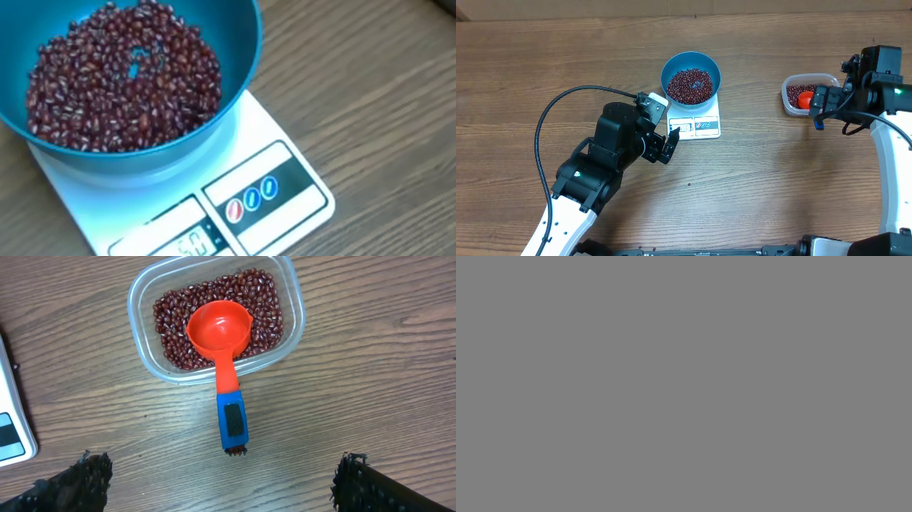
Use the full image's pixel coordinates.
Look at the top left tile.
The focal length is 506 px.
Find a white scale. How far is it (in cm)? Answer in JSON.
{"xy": [267, 194], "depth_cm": 33.6}
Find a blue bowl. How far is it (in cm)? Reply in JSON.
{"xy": [117, 47], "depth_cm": 35.3}
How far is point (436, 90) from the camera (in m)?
0.390
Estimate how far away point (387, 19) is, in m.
0.420
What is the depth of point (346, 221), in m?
0.347
